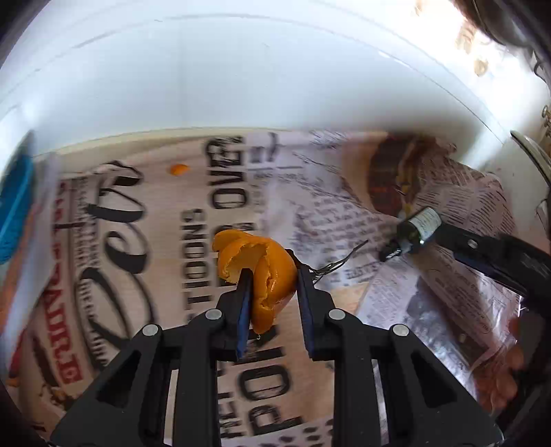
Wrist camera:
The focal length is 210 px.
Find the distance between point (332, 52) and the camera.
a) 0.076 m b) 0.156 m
b
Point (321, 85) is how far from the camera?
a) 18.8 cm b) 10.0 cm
a
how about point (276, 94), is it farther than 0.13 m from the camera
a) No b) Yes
b
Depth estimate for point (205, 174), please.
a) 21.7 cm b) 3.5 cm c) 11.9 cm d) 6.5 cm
a
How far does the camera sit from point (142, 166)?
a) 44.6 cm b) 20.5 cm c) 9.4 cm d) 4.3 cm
b
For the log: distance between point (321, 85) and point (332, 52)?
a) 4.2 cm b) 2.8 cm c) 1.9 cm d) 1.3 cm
a
